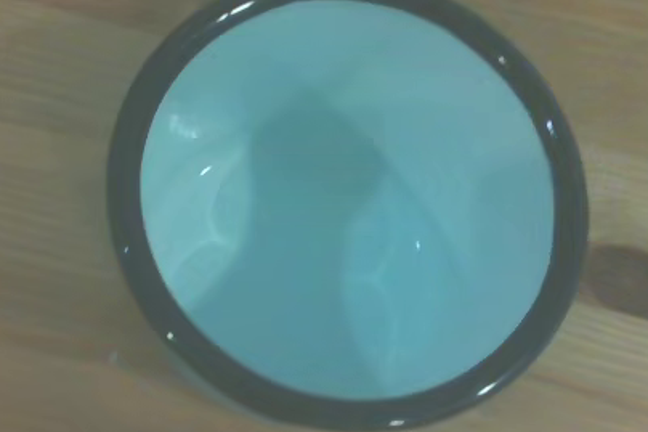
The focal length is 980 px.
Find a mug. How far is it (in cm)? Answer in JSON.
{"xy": [348, 201], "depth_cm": 26.4}
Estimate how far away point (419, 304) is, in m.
0.255
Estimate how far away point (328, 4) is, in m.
0.220
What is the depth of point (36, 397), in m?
0.245
